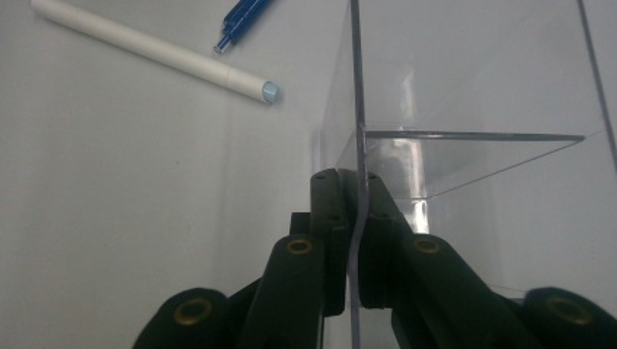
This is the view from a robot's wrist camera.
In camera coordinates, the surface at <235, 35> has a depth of 18.8 cm.
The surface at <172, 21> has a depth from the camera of 19.3 cm.
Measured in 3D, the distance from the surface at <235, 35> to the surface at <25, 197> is 14.2 cm.
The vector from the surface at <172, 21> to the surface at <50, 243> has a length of 14.2 cm.
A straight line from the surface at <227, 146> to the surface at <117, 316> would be 10.2 cm long.
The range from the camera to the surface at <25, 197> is 16.3 cm.
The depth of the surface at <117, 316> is 15.5 cm.
